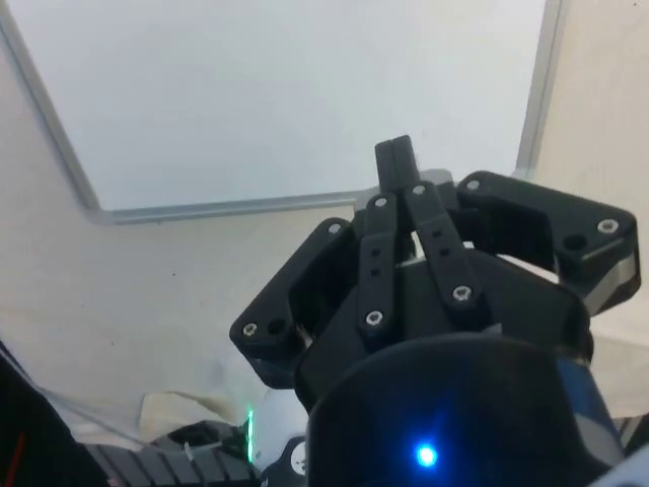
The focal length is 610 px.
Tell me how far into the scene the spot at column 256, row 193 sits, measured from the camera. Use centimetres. 54.4 centimetres, roughly.
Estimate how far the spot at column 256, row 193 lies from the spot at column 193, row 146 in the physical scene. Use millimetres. It's about 70 millimetres.
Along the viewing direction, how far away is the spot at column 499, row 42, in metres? I'd say 0.449 metres.
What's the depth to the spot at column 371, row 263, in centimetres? 15.3 centimetres from the camera.
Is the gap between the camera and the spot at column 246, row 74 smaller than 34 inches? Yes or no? yes
